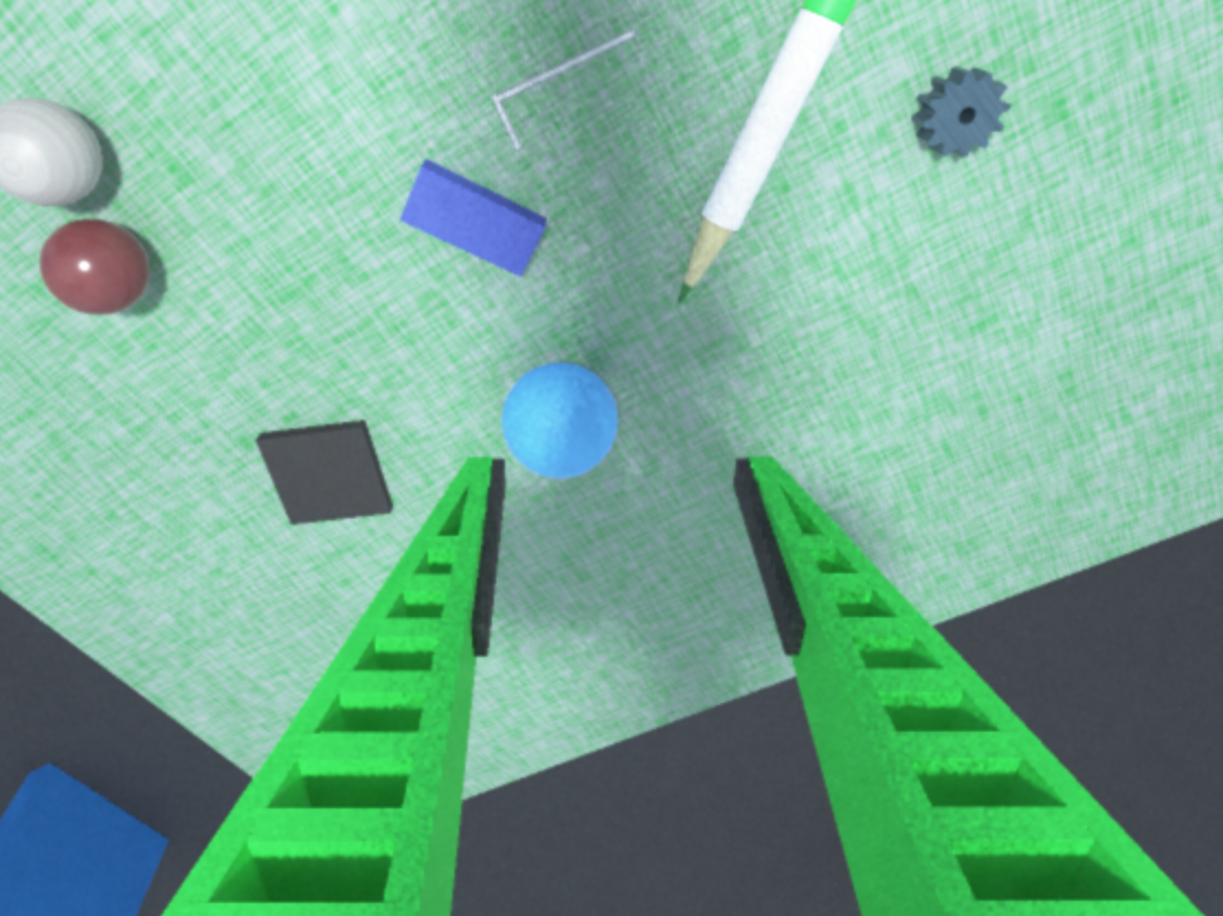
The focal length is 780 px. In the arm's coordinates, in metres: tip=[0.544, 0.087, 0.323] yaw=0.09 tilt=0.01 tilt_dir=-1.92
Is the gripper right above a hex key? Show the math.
Hex key: pixel (547, 75)
Spot straight below the gripper: (587, 151)
Error right in the picture ≈ -0.017 m
Error up in the picture ≈ 0.032 m
Picture right, in the arm's axes = (cos(yaw), sin(yaw)) = (cos(0.09), sin(0.09)) = (0.996, 0.090)
Picture up, in the arm's axes = (-sin(yaw), cos(yaw)) = (-0.090, 0.996)
Move = error right × picture right + error up × picture up = -0.017 × (0.996, 0.090) + 0.032 × (-0.090, 0.996) = (-0.020, 0.030) m
New position = tip + move = (0.544, 0.087) + (-0.020, 0.030) = (0.524, 0.117) m
Length of the move = √((-0.020)² + 0.030²) = 0.036 m
Lined up (within 0.02 m)? 0.036 ≥ 0.02, so no
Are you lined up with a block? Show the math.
Block: pixel (473, 218)
Spot straight below the gripper: (587, 151)
Error right in the picture ≈ -0.051 m
Error up in the picture ≈ -0.025 m
Picture right, in the arm's axes = (cos(yaw), sin(yaw)) = (cos(0.09), sin(0.09)) = (0.996, 0.090)
Picture up, in the arm's axes = (-sin(yaw), cos(yaw)) = (-0.090, 0.996)
Move = error right × picture right + error up × picture up = -0.051 × (0.996, 0.090) + (-0.025) × (-0.090, 0.996) = (-0.049, -0.029) m
New position = tip + move = (0.544, 0.087) + (-0.049, -0.029) = (0.495, 0.058) m
Length of the move = √((-0.049)² + (-0.029)²) = 0.057 m
Lined up (within 0.02 m)? 0.057 ≥ 0.02, so no
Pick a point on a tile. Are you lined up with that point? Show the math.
Tile: pixel (326, 471)
Spot straight below the gripper: (587, 151)
Error right in the picture ≈ -0.142 m
Error up in the picture ≈ -0.167 m
Picture right, in the arm's axes = (cos(yaw), sin(yaw)) = (cos(0.09), sin(0.09)) = (0.996, 0.090)
Picture up, in the arm's axes = (-sin(yaw), cos(yaw)) = (-0.090, 0.996)
Move = error right × picture right + error up × picture up = -0.142 × (0.996, 0.090) + (-0.167) × (-0.090, 0.996) = (-0.126, -0.179) m
New position = tip + move = (0.544, 0.087) + (-0.126, -0.179) = (0.418, -0.092) m
Length of the move = √((-0.126)² + (-0.179)²) = 0.219 m
Lined up (within 0.02 m)? 0.219 ≥ 0.02, so no
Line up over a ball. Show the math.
Ball: pixel (558, 420)
Spot straight below the gripper: (587, 151)
Error right in the picture ≈ -0.014 m
Error up in the picture ≈ -0.107 m
Picture right, in the arm's axes = (cos(yaw), sin(yaw)) = (cos(0.09), sin(0.09)) = (0.996, 0.090)
Picture up, in the arm's axes = (-sin(yaw), cos(yaw)) = (-0.090, 0.996)
Move = error right × picture right + error up × picture up = -0.014 × (0.996, 0.090) + (-0.107) × (-0.090, 0.996) = (-0.004, -0.108) m
New position = tip + move = (0.544, 0.087) + (-0.004, -0.108) = (0.540, -0.021) m
Length of the move = √((-0.004)² + (-0.108)²) = 0.108 m
Lined up already (within 0.02 m)? 0.108 ≥ 0.02, so no
